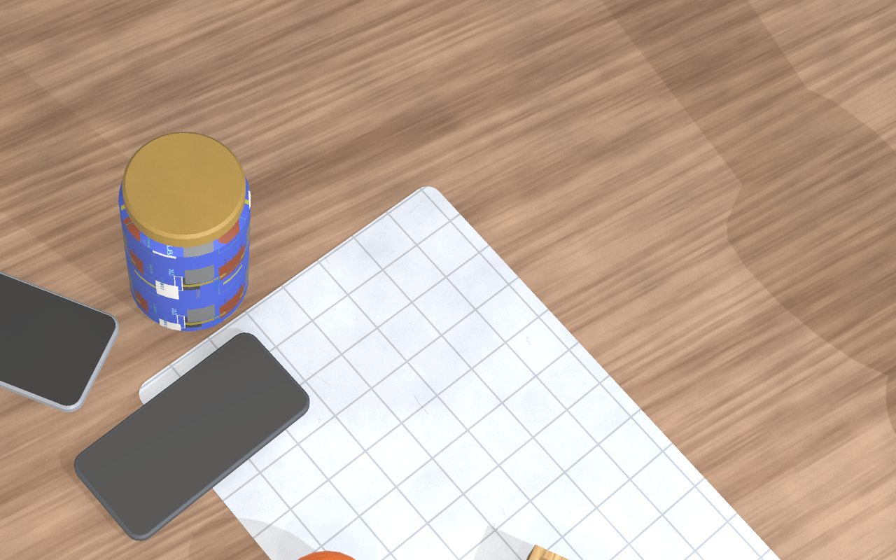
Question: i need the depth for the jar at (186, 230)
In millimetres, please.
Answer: 929

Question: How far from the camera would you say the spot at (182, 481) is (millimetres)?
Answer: 998

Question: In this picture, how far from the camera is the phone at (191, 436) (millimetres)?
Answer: 1011

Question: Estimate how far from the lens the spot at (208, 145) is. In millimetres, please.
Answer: 956

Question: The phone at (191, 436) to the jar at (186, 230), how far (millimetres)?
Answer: 156

